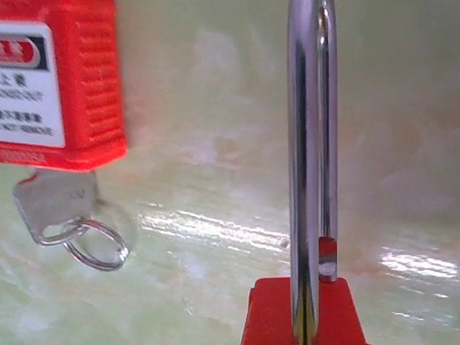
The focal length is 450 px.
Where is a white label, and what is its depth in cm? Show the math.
Position in the image: (9, 62)
Opposite edges: (3, 22), (18, 142)
Size in pixels = √((18 − 3)² + (142 − 22)²) = 121 px
Real size ≈ 3.0 cm
Depth = focal length × real size / size in pixels = 450 × 3.0 / 121 = 11.2 cm
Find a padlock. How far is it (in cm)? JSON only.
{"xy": [34, 48], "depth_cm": 10.7}
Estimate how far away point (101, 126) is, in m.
0.119
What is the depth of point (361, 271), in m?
0.131
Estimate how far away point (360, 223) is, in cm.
12.6
